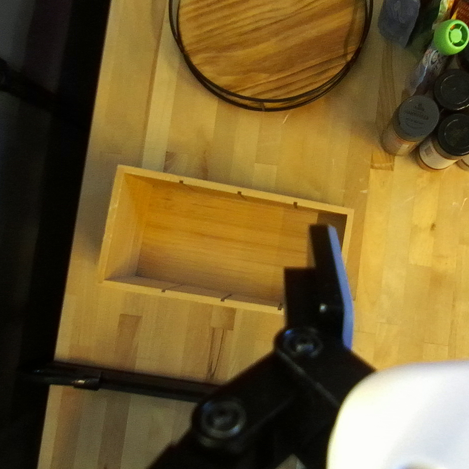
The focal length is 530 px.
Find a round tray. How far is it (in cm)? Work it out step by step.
Pixel: (269, 0)
Endpoints: (169, 18), (371, 18)
Size in pixels = 371 - 169 = 202 px
Real size ≈ 24.7 cm
Distance from the camera = focal length * real size / size in pixels = 530 * 24.7 / 202 = 64.8 cm
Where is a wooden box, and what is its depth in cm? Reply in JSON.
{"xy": [206, 237], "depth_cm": 63.9}
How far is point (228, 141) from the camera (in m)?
0.66
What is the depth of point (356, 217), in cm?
63.6
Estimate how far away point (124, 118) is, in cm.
66.9
